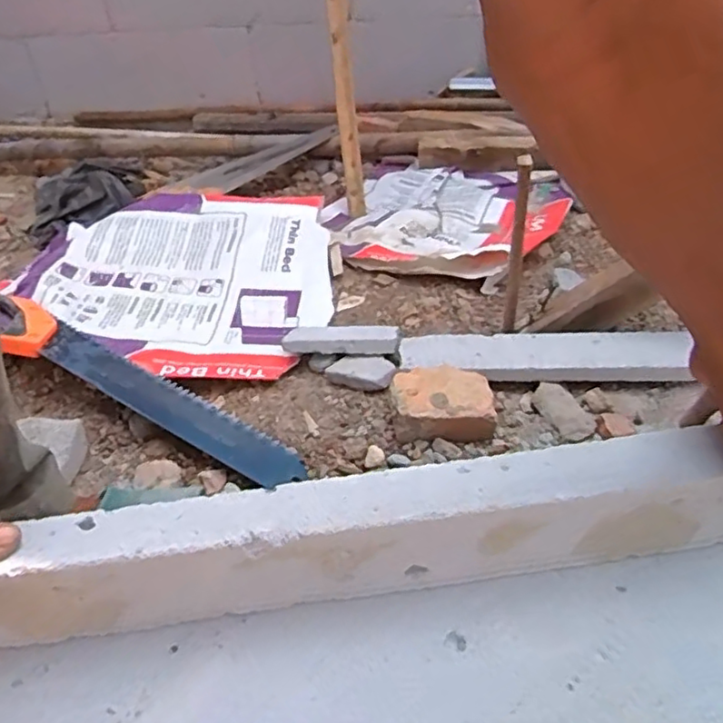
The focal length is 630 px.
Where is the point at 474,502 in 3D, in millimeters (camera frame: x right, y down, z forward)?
(76, 95, 426)

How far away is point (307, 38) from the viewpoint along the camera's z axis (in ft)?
4.62

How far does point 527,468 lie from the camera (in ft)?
1.47

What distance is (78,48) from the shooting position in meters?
1.61

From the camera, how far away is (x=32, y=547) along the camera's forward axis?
1.333ft

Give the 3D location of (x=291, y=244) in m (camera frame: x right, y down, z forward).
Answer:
(-0.111, -0.184, 0.997)

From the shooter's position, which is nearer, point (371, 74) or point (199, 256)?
point (199, 256)

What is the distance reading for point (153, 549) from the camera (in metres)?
0.40

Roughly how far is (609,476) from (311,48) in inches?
50.42

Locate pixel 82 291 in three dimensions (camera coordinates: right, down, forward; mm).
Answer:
(-410, -103, 926)

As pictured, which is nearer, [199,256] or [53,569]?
[53,569]

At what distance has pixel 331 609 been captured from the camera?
445 millimetres

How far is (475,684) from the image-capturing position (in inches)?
16.29

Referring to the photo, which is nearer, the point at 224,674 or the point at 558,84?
the point at 558,84

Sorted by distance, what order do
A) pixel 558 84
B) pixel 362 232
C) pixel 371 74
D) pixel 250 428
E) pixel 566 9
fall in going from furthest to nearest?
pixel 371 74 → pixel 362 232 → pixel 250 428 → pixel 558 84 → pixel 566 9

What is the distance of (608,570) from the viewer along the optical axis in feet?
1.53

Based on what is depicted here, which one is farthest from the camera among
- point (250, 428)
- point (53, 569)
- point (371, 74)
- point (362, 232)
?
point (371, 74)

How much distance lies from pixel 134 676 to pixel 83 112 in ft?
5.39

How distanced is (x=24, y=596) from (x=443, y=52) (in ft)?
4.51

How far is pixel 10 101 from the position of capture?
67.02 inches

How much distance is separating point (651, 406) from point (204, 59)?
4.368ft

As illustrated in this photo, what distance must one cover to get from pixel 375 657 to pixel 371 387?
14.53 inches

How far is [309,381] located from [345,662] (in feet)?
1.35
